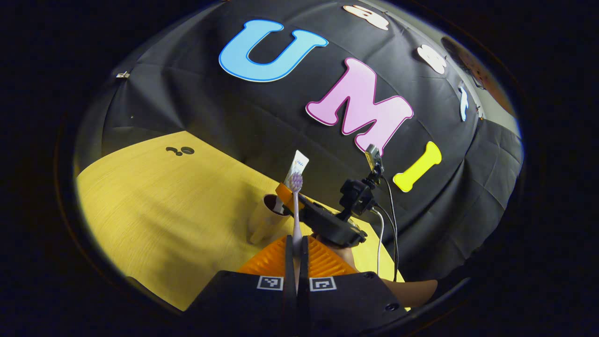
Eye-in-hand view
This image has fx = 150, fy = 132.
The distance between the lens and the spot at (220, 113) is 44.8 centimetres.
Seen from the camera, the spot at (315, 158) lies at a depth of 54.2 centimetres.
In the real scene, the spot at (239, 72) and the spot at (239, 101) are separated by 11.9 centimetres, point to point.
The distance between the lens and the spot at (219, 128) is 48.3 centimetres.
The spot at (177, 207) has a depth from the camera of 23.8 centimetres.
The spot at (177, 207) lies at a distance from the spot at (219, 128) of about 36.8 centimetres.
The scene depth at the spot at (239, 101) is 42.4 centimetres.
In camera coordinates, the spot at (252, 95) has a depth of 41.3 centimetres.
